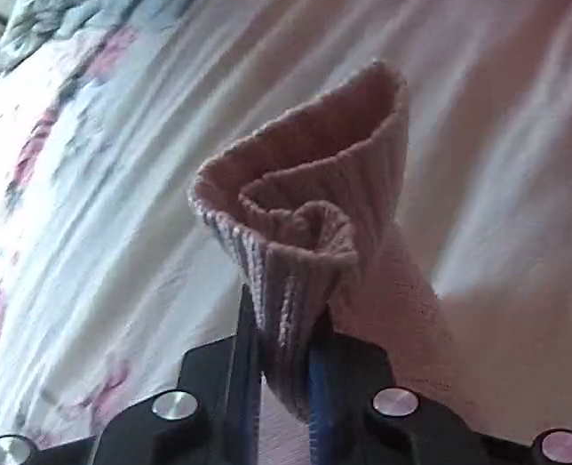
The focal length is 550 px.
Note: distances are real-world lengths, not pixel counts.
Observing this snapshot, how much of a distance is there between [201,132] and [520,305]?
0.801ft

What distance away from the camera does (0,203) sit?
0.699m

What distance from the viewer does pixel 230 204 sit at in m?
0.103

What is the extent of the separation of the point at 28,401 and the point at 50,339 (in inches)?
2.38

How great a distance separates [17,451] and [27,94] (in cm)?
95.5

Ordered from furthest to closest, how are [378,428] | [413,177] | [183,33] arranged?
[183,33]
[413,177]
[378,428]

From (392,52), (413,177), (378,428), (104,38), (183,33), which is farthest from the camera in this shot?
(104,38)

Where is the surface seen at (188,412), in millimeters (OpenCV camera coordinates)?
(-14, 27, 78)

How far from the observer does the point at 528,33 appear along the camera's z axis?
10.40 inches

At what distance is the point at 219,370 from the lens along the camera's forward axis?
92 mm

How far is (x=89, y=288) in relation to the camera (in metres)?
0.394

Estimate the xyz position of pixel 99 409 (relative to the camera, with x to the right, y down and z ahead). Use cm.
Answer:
(-12.8, 12.6, 35.1)

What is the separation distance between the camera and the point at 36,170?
594 mm

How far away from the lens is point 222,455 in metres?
0.075

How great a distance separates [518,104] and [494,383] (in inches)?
5.45

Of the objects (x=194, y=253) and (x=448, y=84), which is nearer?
(x=448, y=84)

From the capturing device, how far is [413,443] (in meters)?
0.071

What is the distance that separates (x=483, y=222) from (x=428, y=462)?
196 mm

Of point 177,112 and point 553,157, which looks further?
point 177,112

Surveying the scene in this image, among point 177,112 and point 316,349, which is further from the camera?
point 177,112

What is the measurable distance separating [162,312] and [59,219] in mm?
176

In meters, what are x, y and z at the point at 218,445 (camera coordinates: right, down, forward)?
(-0.010, 0.032, 0.076)

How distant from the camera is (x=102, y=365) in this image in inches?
14.26
